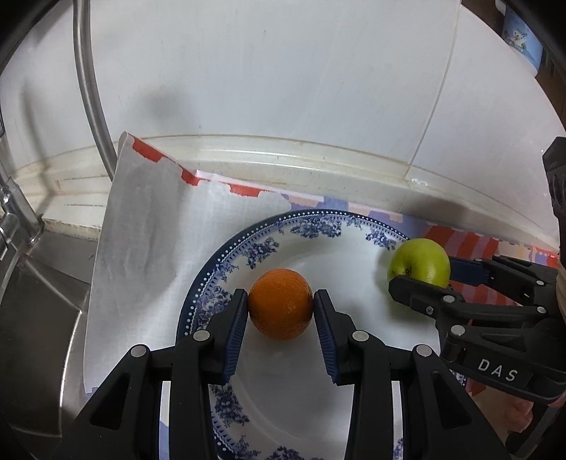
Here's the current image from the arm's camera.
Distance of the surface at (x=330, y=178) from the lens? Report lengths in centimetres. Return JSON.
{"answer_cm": 18.5}
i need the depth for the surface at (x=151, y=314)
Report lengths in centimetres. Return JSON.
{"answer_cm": 12.3}
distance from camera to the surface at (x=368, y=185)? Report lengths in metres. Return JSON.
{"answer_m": 0.186}
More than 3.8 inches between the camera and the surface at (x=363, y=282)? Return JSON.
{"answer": true}
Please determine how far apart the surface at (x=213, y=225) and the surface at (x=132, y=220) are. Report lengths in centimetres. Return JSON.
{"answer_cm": 6.6}
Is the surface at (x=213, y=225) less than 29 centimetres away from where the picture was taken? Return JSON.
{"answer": true}
